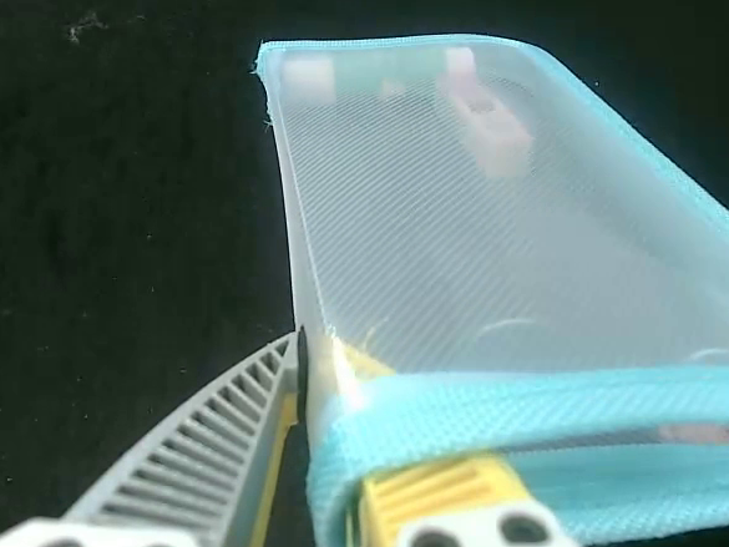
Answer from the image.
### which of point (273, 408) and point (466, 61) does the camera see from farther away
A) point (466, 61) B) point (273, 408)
A

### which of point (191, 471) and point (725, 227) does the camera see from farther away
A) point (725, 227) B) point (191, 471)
A

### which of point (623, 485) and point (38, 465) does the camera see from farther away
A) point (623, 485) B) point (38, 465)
B

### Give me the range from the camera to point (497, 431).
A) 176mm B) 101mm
B

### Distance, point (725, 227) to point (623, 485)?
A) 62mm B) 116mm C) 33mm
B

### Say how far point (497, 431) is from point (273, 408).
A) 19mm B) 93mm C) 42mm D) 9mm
C

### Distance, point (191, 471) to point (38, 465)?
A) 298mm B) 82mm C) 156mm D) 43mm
C

